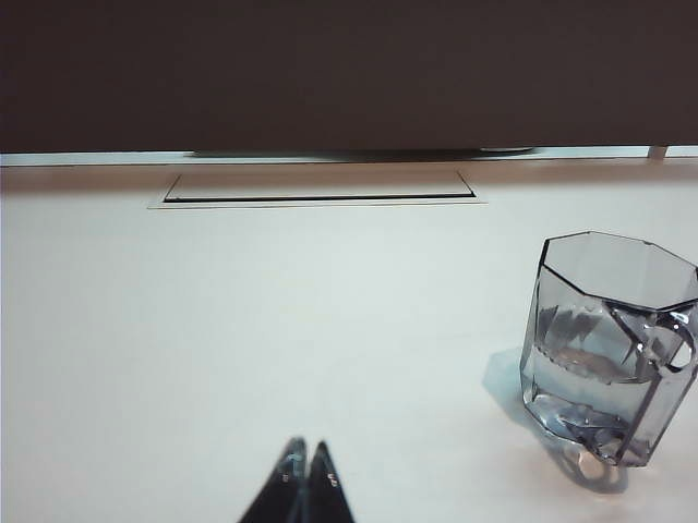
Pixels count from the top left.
Q: The gripper needs to line up with the mug; what side-to-side move does that take?
A: right 5.0 inches
Q: Moving forward 9 inches along where it's aimed, does the hand stay short of the mug?
A: no
